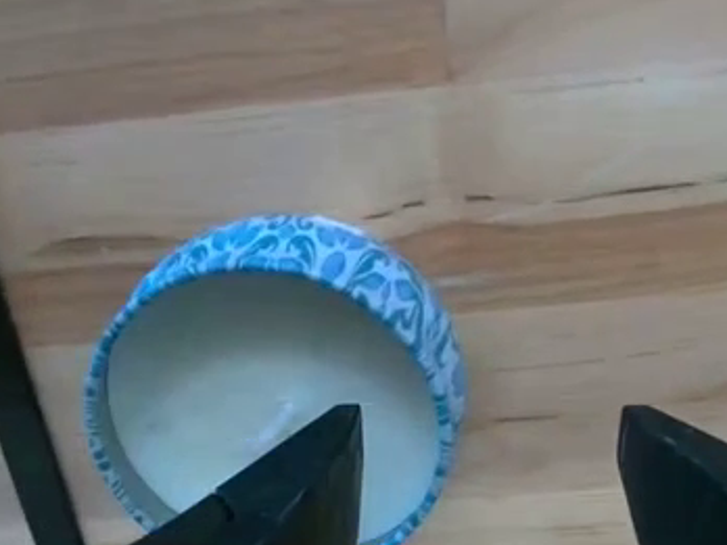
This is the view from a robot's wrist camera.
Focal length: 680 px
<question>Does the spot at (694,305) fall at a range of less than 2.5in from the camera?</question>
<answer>no</answer>
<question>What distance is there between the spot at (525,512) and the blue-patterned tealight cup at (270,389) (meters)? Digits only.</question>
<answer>0.074</answer>
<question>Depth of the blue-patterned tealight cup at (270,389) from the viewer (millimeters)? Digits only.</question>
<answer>115</answer>
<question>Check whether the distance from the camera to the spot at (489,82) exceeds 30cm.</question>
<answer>no</answer>
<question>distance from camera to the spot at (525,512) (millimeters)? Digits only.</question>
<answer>151</answer>
